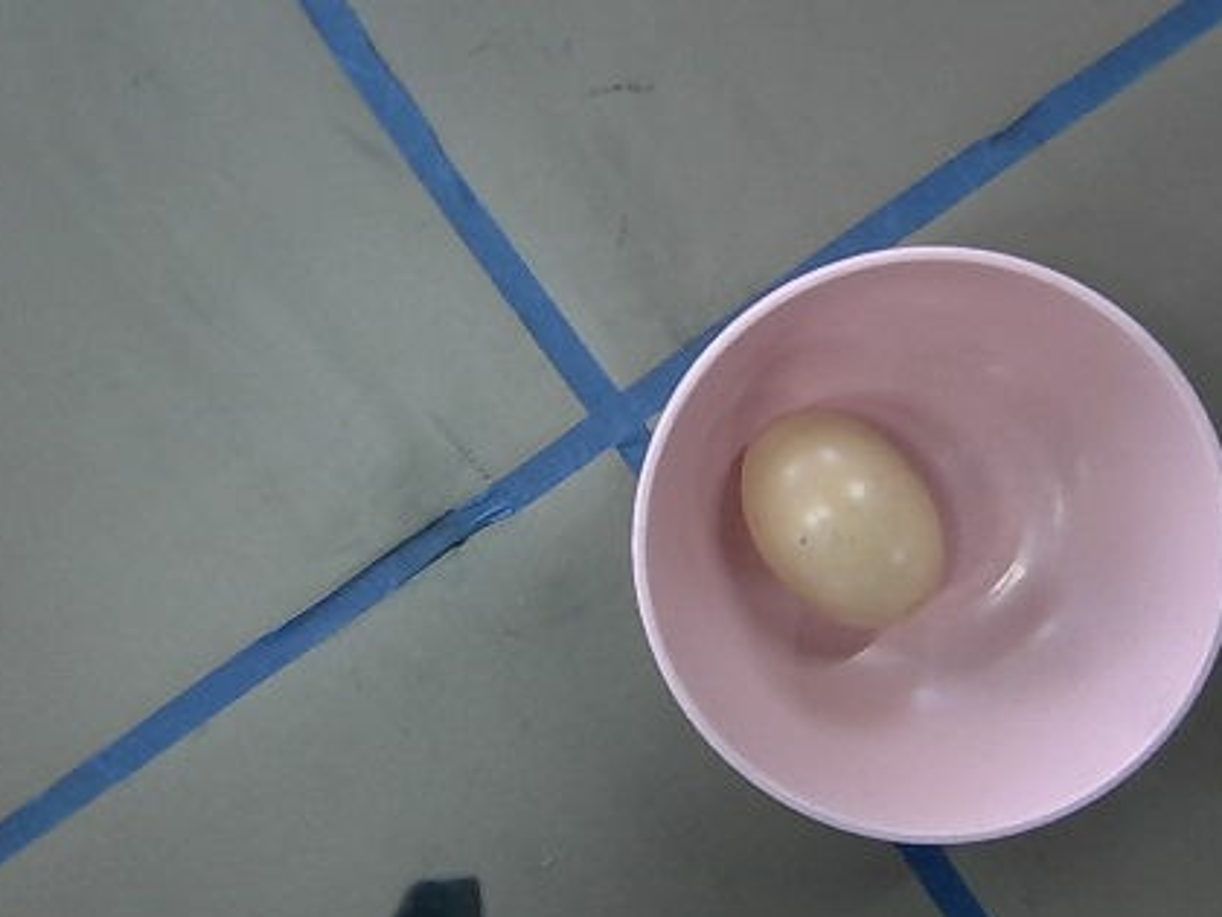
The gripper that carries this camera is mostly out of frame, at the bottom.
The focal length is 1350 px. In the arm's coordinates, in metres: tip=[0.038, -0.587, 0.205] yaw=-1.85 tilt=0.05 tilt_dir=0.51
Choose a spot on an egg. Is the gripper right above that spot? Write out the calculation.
Egg: pixel (845, 522)
Spot straight below the gripper: (855, 610)
Gap right in the picture ≈ -0.003 m
Gap up in the picture ≈ 0.021 m
Picture right, in the arm's axes = (cos(yaw), sin(yaw)) = (cos(-1.85), sin(-1.85)) = (-0.276, -0.961)
Picture up, in the arm's axes = (-sin(yaw), cos(yaw)) = (0.961, -0.276)
Move = gap right × picture right + gap up × picture up = -0.003 × (-0.276, -0.961) + 0.021 × (0.961, -0.276) = (0.021, -0.003) m
Target = tip + move = (0.038, -0.587) + (0.021, -0.003) = (0.059, -0.590) m
Distance to move = √(0.021² + (-0.003)²) = 0.021 m
Lined up (within 0.02 m)? 0.021 ≥ 0.02, so no
